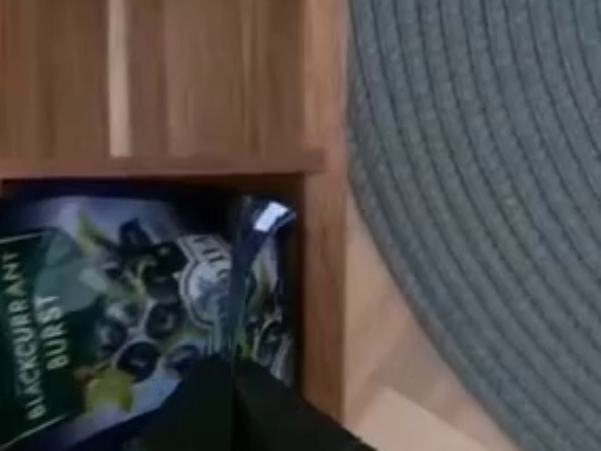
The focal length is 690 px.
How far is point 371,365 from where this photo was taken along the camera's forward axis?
0.19 metres

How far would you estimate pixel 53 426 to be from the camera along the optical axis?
0.13m

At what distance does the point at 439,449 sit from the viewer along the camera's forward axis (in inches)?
7.37

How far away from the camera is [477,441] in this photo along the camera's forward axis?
0.616ft

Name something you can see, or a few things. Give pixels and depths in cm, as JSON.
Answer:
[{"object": "dark blue blackcurrant tea sachet", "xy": [87, 346], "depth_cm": 13.3}]

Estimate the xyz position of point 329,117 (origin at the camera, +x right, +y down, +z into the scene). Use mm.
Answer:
(5, -21, 138)

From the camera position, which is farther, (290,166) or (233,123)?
(233,123)

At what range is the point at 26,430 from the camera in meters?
0.13

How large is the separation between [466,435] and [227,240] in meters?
0.09

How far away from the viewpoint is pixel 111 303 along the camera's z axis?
13.6cm

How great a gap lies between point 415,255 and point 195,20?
3.28 inches

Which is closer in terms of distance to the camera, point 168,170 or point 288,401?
point 288,401

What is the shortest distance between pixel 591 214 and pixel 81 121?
13.1 centimetres

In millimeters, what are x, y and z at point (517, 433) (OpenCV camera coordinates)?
(55, 54, 188)

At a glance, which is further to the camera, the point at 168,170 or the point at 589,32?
the point at 589,32

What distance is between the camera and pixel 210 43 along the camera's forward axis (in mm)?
180

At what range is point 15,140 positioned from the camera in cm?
14.0

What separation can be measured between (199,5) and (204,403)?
0.12 m
